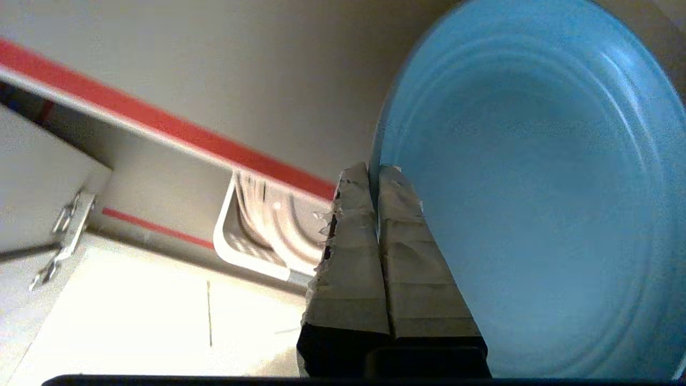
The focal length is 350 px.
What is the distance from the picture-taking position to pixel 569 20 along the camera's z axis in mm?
165

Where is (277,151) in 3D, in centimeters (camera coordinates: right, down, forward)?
(-2.9, -2.1, 15.1)

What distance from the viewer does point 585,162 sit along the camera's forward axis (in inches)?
7.47

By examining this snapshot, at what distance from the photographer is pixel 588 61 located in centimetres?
17.6

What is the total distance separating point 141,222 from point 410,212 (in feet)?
1.627

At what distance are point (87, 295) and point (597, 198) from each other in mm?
640

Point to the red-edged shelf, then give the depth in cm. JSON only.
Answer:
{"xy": [160, 123], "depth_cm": 13.4}

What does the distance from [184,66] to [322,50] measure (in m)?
0.061

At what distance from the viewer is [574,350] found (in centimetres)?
17.4

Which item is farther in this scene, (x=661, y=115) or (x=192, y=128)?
(x=661, y=115)

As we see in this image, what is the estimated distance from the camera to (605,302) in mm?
184

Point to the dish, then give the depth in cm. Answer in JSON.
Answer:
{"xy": [536, 188], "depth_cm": 18.2}

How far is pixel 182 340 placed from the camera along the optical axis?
569mm

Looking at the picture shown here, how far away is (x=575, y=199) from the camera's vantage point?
0.188m

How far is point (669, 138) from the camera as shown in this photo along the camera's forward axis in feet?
0.592

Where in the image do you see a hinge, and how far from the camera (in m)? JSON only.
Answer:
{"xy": [64, 235], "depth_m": 0.370}

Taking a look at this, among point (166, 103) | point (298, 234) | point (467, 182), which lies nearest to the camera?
point (166, 103)

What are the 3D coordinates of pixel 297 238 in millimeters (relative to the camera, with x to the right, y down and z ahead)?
(-36, 30, 258)

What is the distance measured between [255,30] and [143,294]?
54.1cm

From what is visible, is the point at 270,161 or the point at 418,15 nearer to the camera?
the point at 270,161
